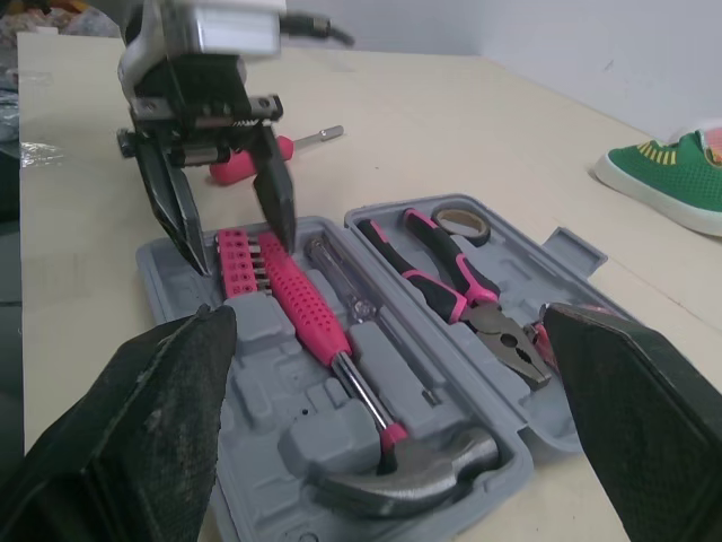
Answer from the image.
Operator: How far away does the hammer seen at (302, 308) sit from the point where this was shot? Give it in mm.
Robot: Looking through the camera, the hammer seen at (302, 308) is about 223 millimeters away.
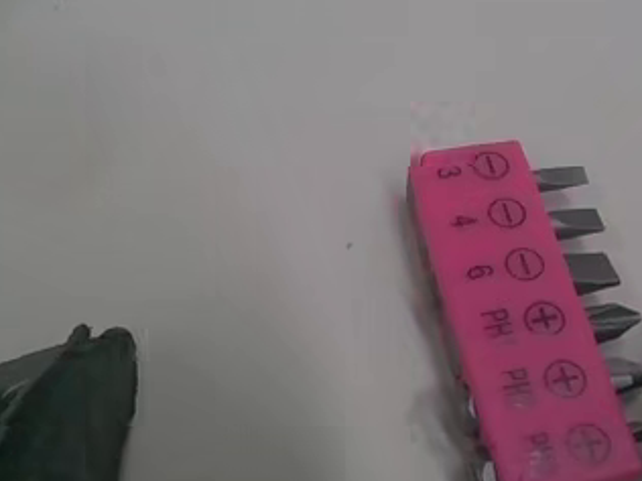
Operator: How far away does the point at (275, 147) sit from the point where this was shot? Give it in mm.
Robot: Looking through the camera, the point at (275, 147) is about 118 millimeters away.
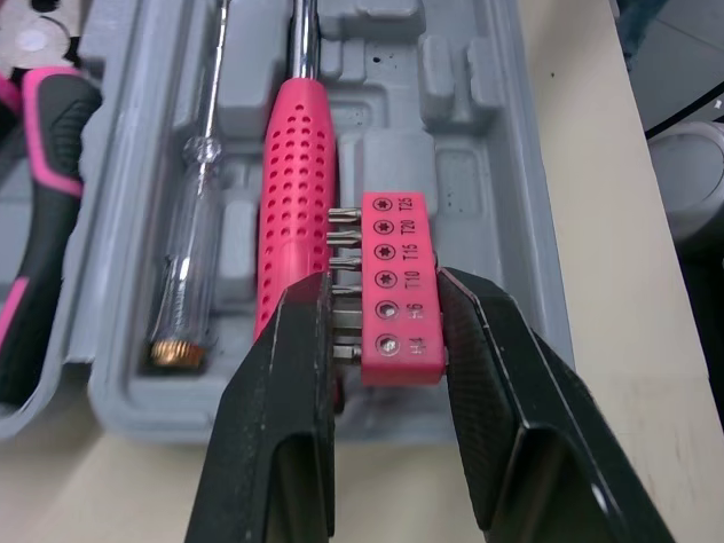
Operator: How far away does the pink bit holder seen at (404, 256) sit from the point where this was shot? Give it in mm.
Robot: Looking through the camera, the pink bit holder seen at (404, 256) is about 101 millimeters away.
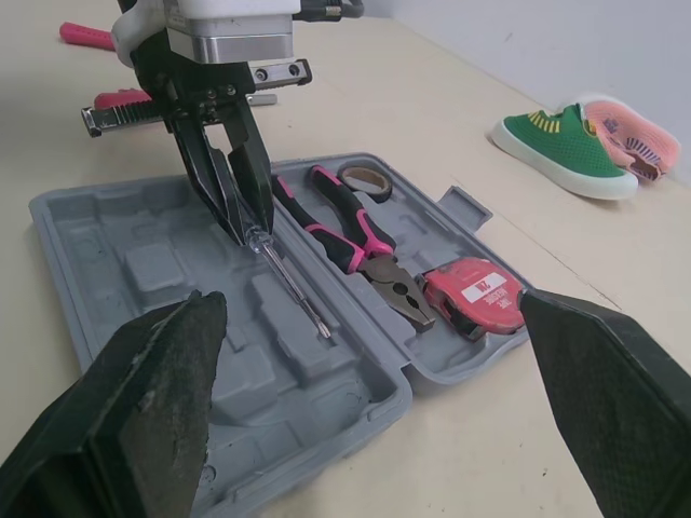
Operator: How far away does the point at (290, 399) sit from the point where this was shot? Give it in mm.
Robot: Looking through the camera, the point at (290, 399) is about 182 millimeters away.
